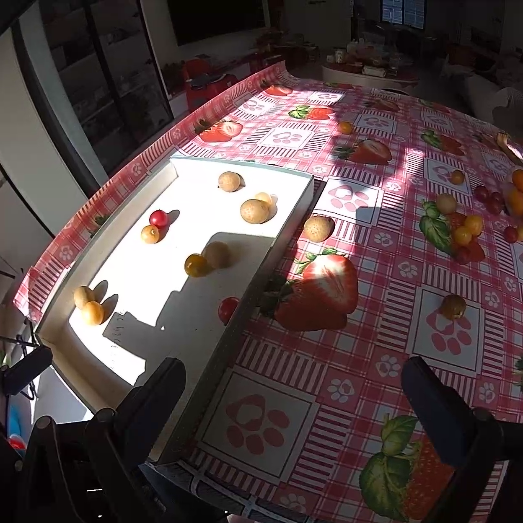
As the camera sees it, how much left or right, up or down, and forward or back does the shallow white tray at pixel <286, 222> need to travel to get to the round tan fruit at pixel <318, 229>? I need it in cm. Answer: 2.8 cm right, 0.3 cm down, 1.1 cm forward
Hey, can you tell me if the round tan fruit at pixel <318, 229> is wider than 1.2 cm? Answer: yes
